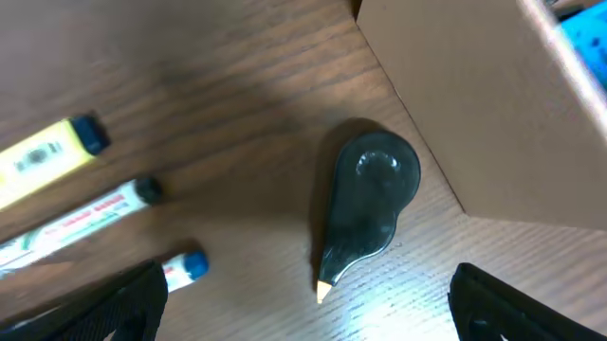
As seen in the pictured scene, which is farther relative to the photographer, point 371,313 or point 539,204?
point 371,313

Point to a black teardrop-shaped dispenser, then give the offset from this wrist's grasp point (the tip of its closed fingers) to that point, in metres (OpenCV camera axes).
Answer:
(369, 205), offset (0.034, -0.016, 0.067)

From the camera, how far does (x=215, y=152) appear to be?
0.586 feet

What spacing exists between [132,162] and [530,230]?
235 millimetres

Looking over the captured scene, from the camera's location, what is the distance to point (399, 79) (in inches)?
6.81

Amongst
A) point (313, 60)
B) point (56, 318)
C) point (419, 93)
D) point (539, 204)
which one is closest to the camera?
point (56, 318)

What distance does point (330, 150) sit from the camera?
0.180 m

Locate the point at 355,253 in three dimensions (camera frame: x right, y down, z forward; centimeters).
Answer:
(2.6, 4.3, 16.2)

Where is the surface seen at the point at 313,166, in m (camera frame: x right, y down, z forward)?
(0.004, -0.003, 0.179)

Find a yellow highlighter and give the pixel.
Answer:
(47, 155)

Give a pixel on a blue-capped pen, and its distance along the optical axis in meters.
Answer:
[185,268], 0.158 meters

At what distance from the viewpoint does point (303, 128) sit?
0.181 metres

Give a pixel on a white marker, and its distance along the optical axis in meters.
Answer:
(77, 218), 0.161 meters

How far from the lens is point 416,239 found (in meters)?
0.176

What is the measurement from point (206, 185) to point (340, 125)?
8.5 cm

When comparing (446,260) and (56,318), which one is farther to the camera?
(446,260)

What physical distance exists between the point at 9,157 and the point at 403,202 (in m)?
0.209

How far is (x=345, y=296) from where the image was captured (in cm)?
17.2

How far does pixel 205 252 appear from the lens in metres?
0.173

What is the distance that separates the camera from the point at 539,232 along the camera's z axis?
0.583ft

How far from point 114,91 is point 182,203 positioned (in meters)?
0.079
